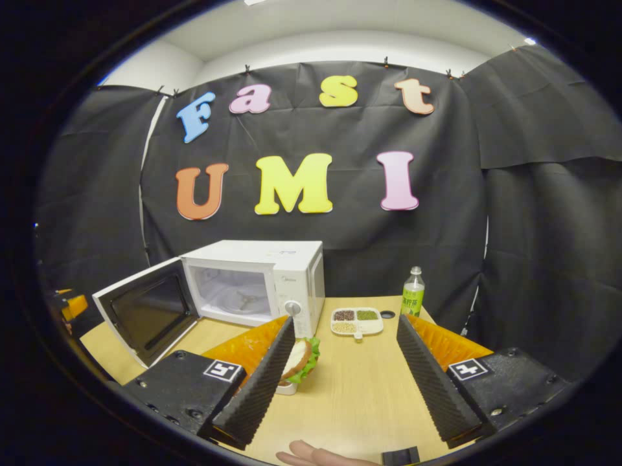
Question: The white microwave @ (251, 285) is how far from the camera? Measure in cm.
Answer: 79.6 cm

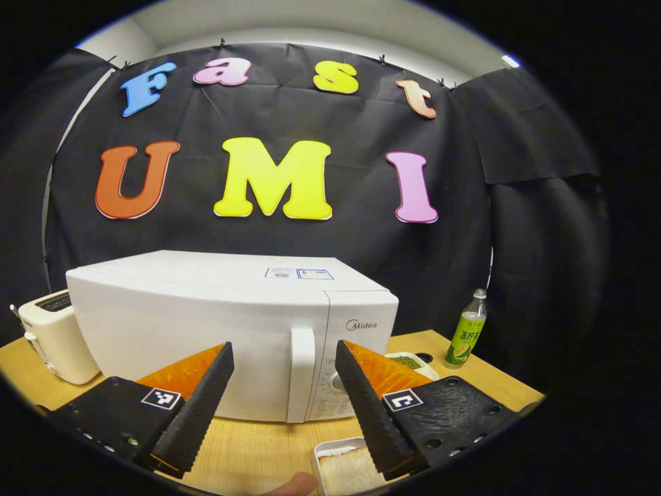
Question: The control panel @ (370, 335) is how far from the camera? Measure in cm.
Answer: 18.9 cm

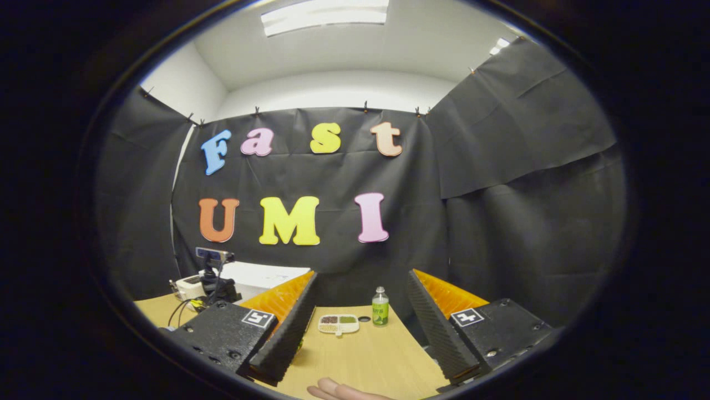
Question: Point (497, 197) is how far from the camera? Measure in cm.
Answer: 56.8 cm

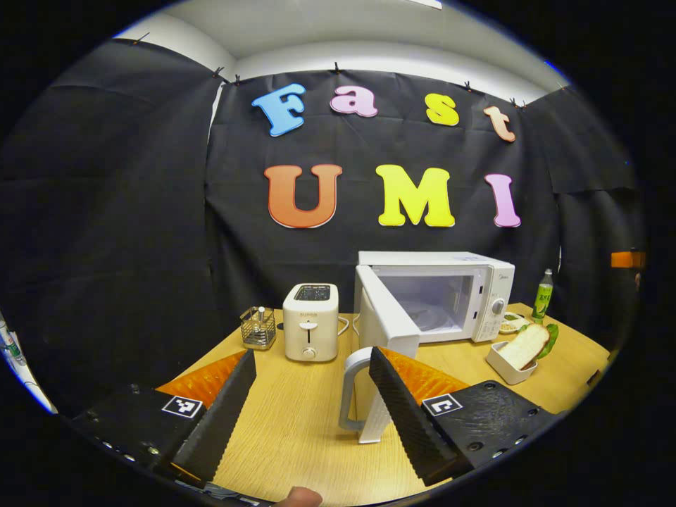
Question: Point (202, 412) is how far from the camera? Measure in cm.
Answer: 5.7 cm

